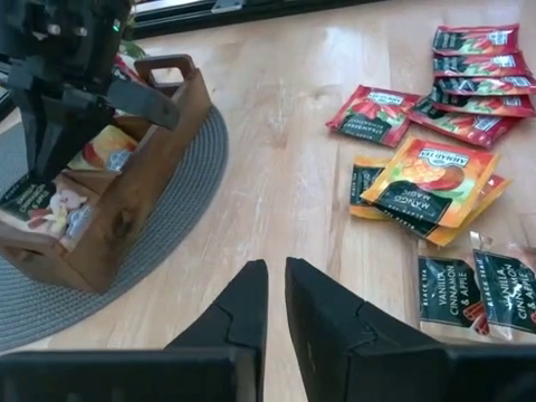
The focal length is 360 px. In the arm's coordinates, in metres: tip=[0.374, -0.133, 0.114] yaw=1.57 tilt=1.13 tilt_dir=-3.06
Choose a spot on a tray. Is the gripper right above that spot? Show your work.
Tray: at (107, 201)
Where the gripper would land: (297, 396)
Error right in the image: about -0.126 m
Error up in the image: about 0.131 m
Image right, in the arm's axes = (cos(yaw), sin(yaw)) = (cos(1.57), sin(1.57)) = (0.001, 1.000)
Image up, in the arm's axes = (-sin(yaw), cos(yaw)) = (-1.000, 0.001)
Move = error right * image right + error up * image up = -0.126 * (0.001, 1.000) + 0.131 * (-1.000, 0.001) = (-0.131, -0.126) m
Goal = tip + move = (0.374, -0.133) + (-0.131, -0.126) = (0.243, -0.259) m
Length of the move = sqrt((-0.131)^2 + (-0.126)^2) = 0.182 m
Lined up (within 0.02 m)? 0.182 >= 0.02, so no
